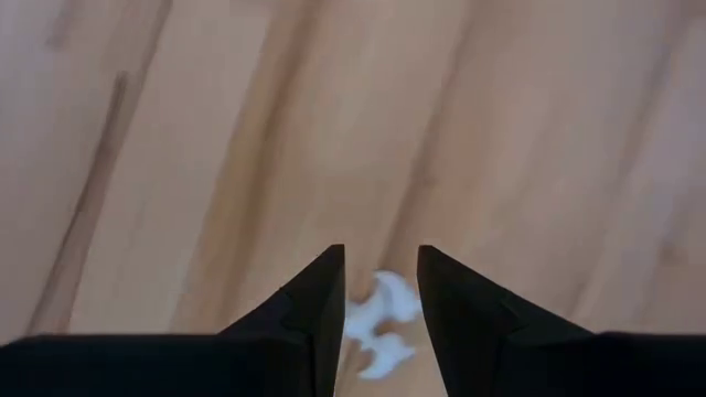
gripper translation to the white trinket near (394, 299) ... 11 millimetres right / 61 millimetres down / 69 millimetres forward.
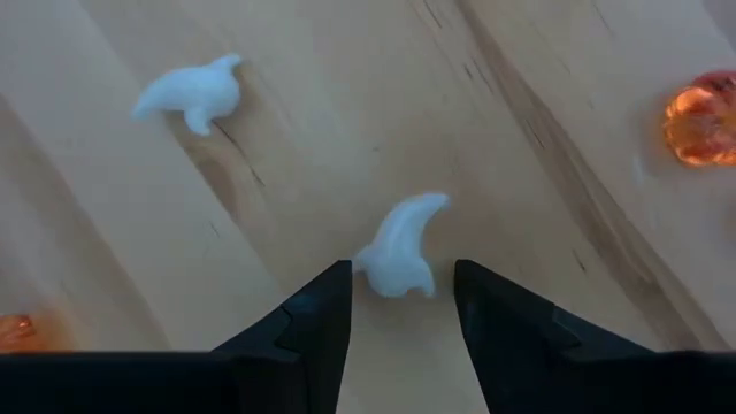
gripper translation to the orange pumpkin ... 71 millimetres right / 45 millimetres up / 3 millimetres back.
